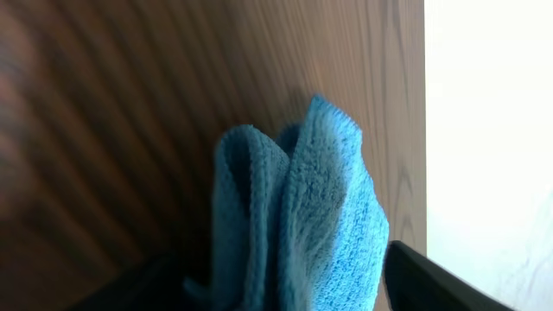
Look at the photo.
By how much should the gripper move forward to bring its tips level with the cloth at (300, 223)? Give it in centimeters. 1.1 centimeters
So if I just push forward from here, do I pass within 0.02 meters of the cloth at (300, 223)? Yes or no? yes
